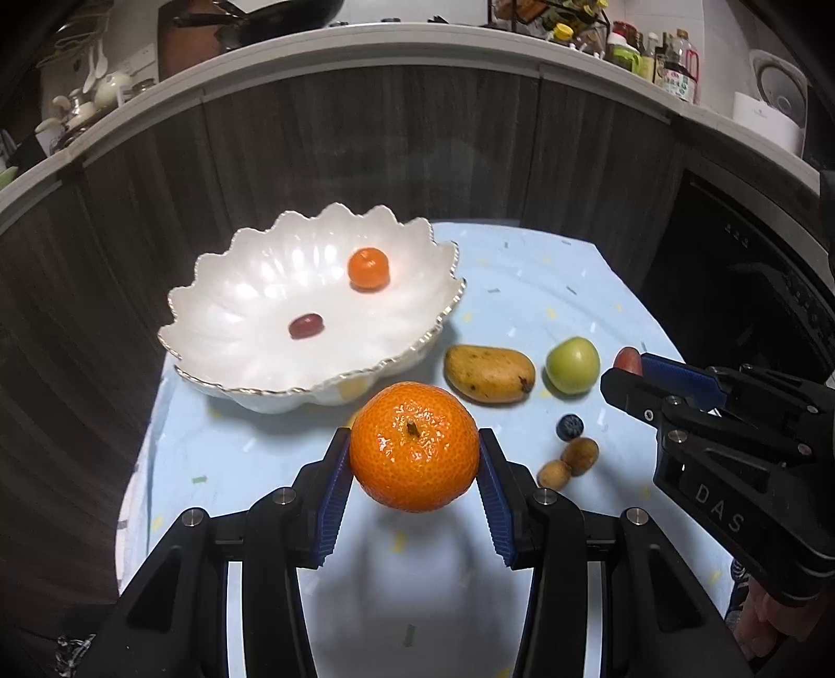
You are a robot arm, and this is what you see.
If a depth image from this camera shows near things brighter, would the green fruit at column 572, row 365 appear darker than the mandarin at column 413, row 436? yes
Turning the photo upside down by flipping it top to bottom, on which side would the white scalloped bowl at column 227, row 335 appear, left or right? left
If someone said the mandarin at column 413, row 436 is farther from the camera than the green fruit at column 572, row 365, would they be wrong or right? wrong
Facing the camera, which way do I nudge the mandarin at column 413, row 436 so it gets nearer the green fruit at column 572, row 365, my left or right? left
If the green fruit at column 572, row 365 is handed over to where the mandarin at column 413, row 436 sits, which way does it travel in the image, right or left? left
